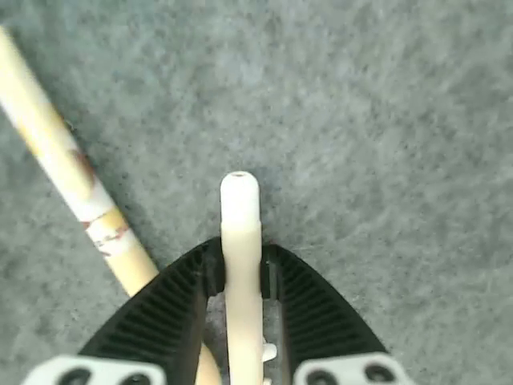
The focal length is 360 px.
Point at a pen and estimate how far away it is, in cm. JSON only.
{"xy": [239, 209], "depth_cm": 10.5}
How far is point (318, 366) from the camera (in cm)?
7.5
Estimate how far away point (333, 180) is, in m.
0.117
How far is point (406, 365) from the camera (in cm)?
14.2
